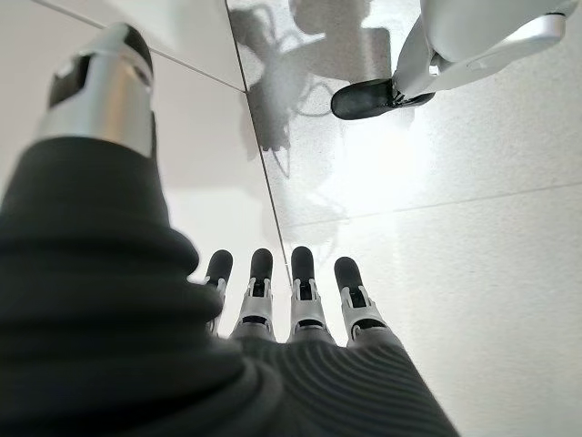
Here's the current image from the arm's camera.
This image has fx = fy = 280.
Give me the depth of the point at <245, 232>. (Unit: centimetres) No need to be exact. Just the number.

39

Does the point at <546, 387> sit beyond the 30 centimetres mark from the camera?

Yes

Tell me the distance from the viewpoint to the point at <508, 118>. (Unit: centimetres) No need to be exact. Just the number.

53

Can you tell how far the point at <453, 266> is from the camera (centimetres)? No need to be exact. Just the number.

61

